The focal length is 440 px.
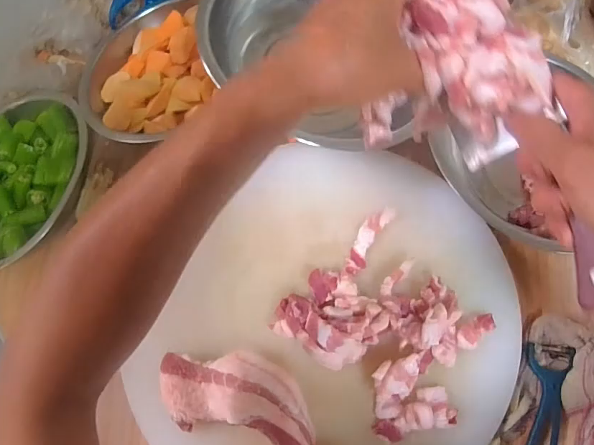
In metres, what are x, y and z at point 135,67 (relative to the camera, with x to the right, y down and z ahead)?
(-0.239, -0.230, 0.596)

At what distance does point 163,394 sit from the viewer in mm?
405

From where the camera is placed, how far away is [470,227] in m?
0.454

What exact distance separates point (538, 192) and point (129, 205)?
23.2 centimetres

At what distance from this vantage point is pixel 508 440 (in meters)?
0.382

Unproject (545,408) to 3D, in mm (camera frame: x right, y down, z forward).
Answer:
(258, 191, 376)

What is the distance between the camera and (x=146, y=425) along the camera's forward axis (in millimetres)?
405

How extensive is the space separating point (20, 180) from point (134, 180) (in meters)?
0.395

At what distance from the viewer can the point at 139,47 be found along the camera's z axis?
59.6 cm

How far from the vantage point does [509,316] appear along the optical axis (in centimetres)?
40.5

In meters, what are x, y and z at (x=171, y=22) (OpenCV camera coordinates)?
(-0.183, -0.291, 0.579)

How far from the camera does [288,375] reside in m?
0.387

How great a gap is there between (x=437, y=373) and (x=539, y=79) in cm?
28.8

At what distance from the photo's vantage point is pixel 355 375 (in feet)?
1.316

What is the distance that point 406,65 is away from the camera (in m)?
0.249
